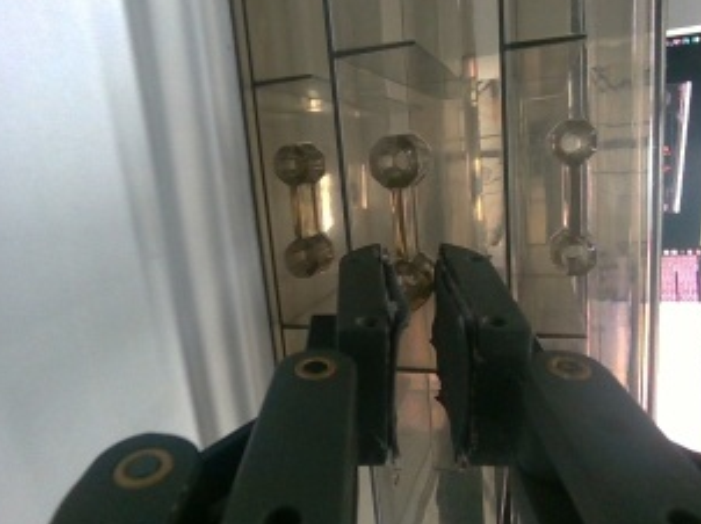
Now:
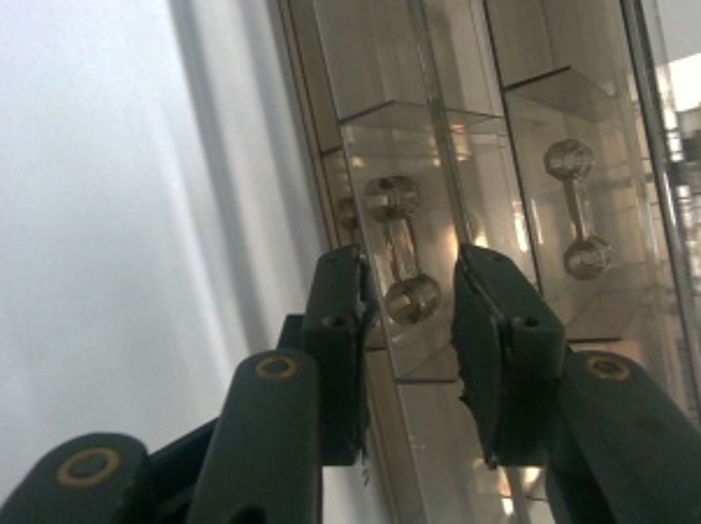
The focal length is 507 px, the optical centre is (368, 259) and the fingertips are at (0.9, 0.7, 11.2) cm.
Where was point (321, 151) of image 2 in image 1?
[254, 80]
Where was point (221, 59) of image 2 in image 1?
out of view
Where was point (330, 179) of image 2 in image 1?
[261, 118]
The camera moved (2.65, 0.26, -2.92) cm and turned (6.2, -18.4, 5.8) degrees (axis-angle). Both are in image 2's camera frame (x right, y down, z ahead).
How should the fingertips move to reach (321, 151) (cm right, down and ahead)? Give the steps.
In image 1: (254, 80)
Lens distortion: small
Without the rotation = (254, 80) rotated by (-6.2, 18.4, -5.8) degrees = (406, 147)
Parallax in x = 406 − 321 = 85 px
Pixels from centre = 406 − 368 = 38 px
Depth = (focal length × move right − pixels from centre × move ahead) / parallax = (507 × 2.65 − 38 × (-2.92)) / 85 = (1343.55 − (-110.96)) / 85 = 1454.51 / 85 = 17.1 cm
Right of the camera = (x − centre x) × depth / focal length = (321 − 368) × 17.1 / 507 = -1.6 cm
Down from the camera = (y − centre y) × depth / focal length = (151 − 259) × 17.1 / 507 = -3.6 cm
From the fingertips = (right, down, depth) − fingertips = (-1.6, -3.6, 17.1) − (0.9, 0.7, 11.2) = (-2.5, -4.3, 5.9) cm
Between the fingers? no
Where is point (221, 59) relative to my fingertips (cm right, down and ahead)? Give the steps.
In image 1: out of view, so can't triangulate
Depth by eye ≈ 15.6 cm
Right of the camera = (x − centre x) × depth / focal length = (221 − 368) × 15.6 / 507 = -4.5 cm
Down from the camera = (y − centre y) × depth / focal length = (59 − 259) × 15.6 / 507 = -6.2 cm
From the fingertips = (right, down, depth) − fingertips = (-4.5, -6.2, 15.6) − (0.9, 0.7, 11.2) = (-5.4, -6.9, 4.4) cm
Between the fingers? no
